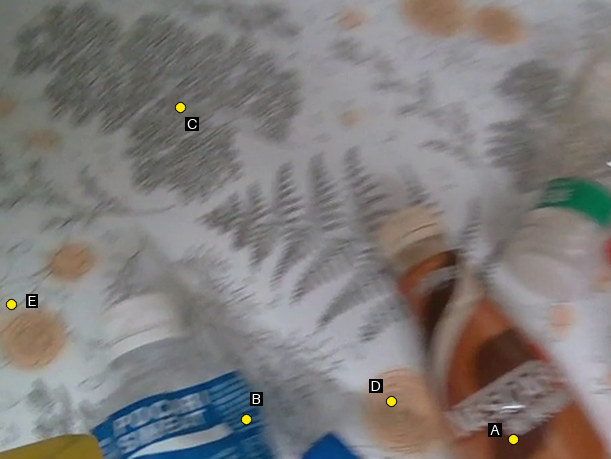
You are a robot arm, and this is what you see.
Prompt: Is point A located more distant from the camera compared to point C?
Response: no

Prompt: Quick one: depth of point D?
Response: approximately 24.6 cm

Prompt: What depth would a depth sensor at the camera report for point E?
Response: approximately 25.6 cm

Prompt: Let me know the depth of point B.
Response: approximately 20.1 cm

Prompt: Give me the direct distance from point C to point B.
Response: approximately 17.3 cm

